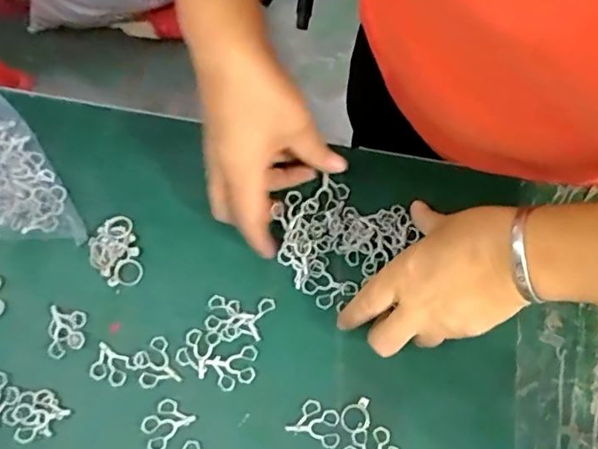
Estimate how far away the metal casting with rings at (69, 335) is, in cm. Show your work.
Opposite edges: (56, 305), (56, 359)
True size ≈ 3.9 cm
Apparent size = 359 - 305 = 54 px
Focal length ≈ 530 px
Depth = focal length · true size / apparent size = 530 · 3.9 / 54 = 38.3 cm
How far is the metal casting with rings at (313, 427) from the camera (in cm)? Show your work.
Opposite edges: (286, 425), (336, 447)
True size ≈ 3.7 cm
Apparent size = √((336 - 286)² + (447 - 425)²) = 55 px
Depth = focal length · true size / apparent size = 530 · 3.7 / 55 = 35.7 cm
